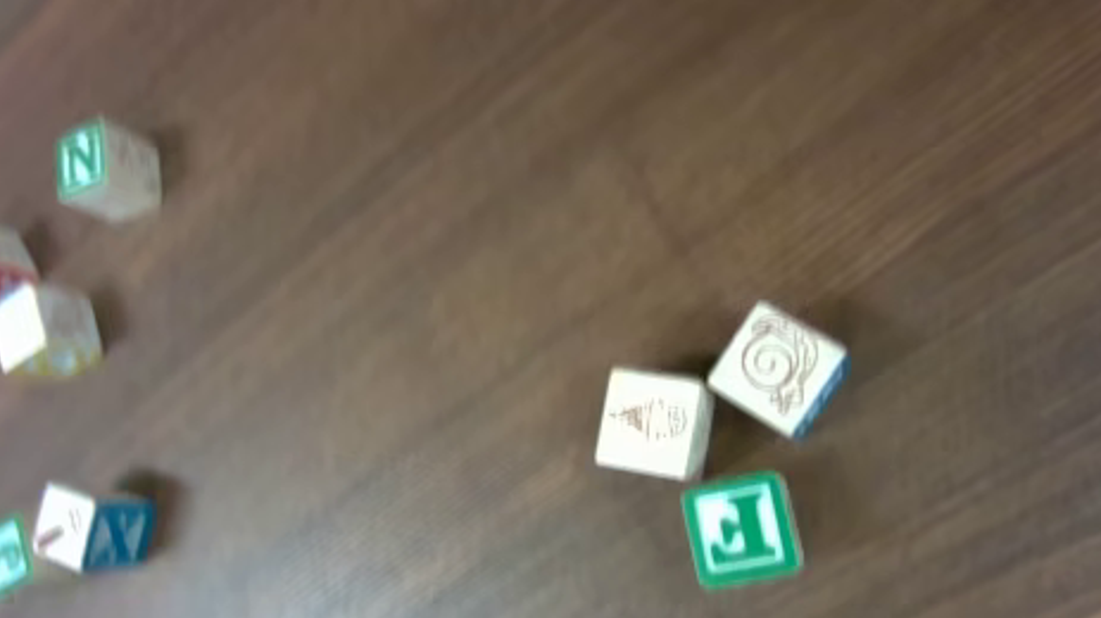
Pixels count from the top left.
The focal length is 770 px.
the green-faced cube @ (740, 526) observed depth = 22.6 centimeters
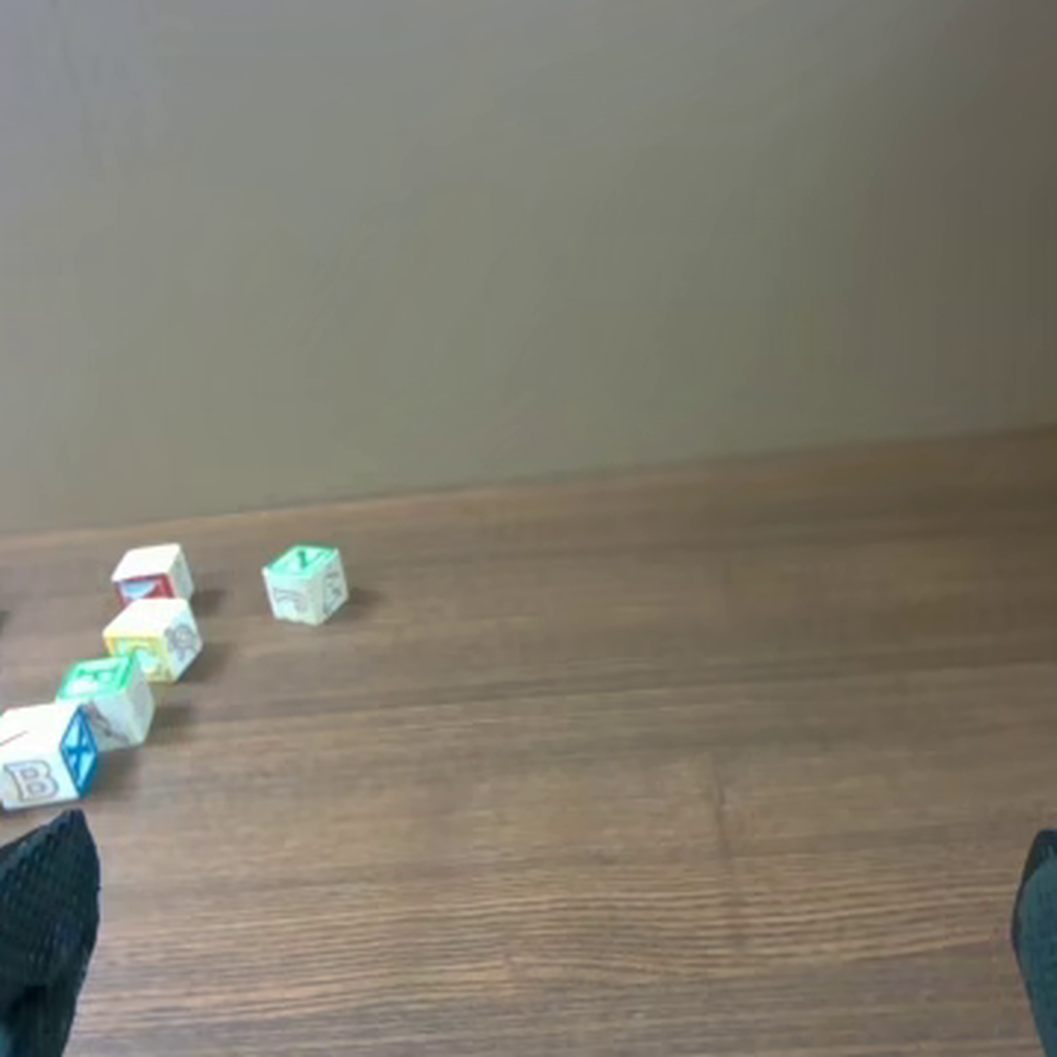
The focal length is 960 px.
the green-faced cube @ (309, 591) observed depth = 48.8 centimeters
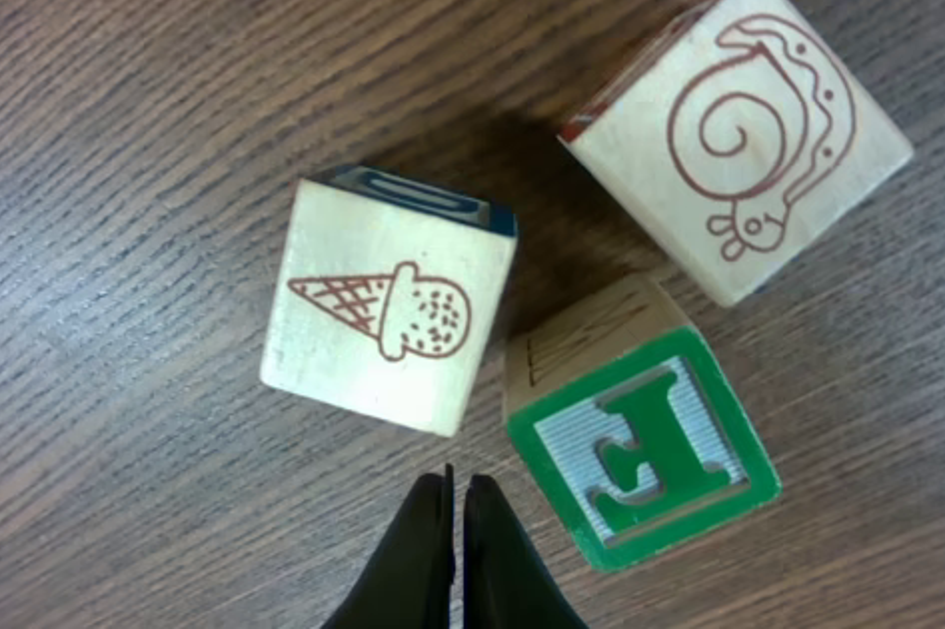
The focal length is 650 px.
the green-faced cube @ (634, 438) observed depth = 9.0 centimeters
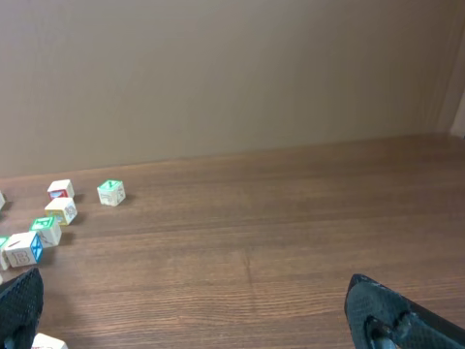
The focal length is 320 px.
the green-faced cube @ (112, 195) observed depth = 48.8 centimeters
